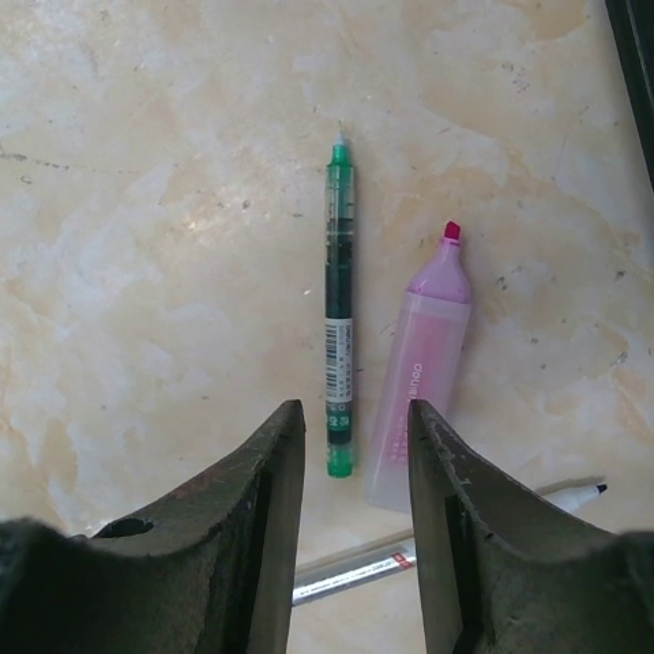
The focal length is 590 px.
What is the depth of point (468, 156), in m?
0.199
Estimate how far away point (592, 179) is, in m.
0.199
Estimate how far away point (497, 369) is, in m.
0.213
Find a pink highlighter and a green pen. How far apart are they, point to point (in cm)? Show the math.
Pink highlighter: at (438, 296), depth ≈ 19.6 cm
Green pen: at (341, 173), depth ≈ 19.5 cm
Difference across the image ≈ 5.2 cm
Depth difference = 19.6 − 19.5 = 0.1 cm
Straight-line distance = √(difference across the image² + depth difference²) = √(5.2² + 0.1²) = 5.2 cm
